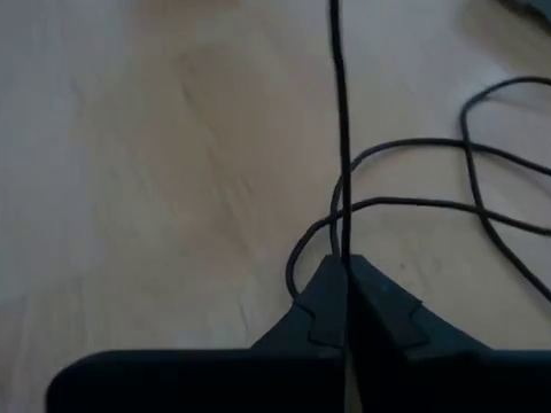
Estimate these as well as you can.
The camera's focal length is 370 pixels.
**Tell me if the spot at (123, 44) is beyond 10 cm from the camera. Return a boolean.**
True

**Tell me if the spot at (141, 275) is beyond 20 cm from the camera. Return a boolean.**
False

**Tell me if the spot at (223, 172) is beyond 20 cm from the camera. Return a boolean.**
False

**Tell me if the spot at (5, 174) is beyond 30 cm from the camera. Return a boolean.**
False

